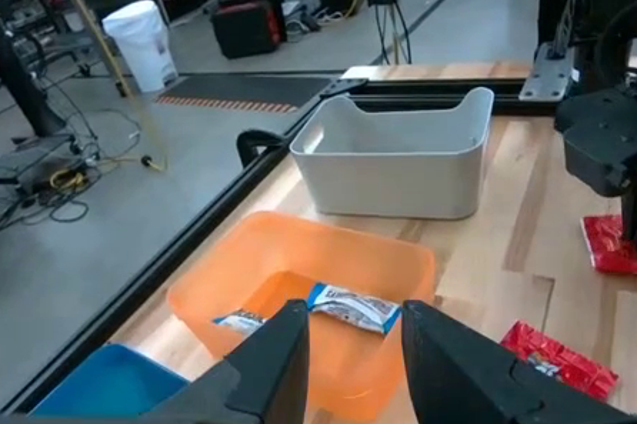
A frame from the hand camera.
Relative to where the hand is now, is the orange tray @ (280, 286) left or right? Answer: left
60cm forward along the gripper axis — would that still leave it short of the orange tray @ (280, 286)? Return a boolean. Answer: False
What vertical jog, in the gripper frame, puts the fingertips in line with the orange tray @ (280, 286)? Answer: Down 13.8cm
